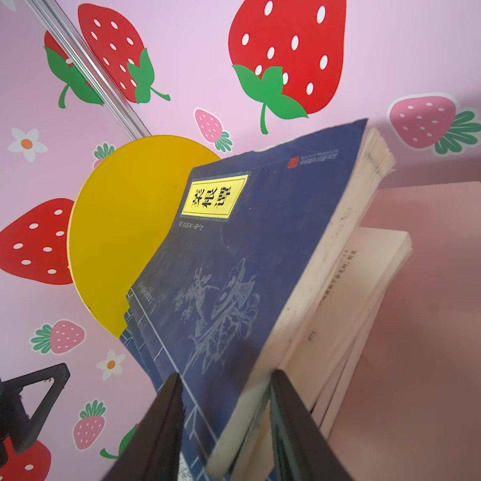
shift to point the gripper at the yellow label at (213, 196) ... 0.7 centimetres to the left, then 2.2 centimetres up
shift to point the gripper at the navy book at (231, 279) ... 0.4 centimetres to the right, then 1.4 centimetres up
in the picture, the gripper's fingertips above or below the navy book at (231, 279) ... below
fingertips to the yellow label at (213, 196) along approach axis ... 12.9 centimetres
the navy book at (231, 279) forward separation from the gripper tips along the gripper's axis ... 4.2 centimetres
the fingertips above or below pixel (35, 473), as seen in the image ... above
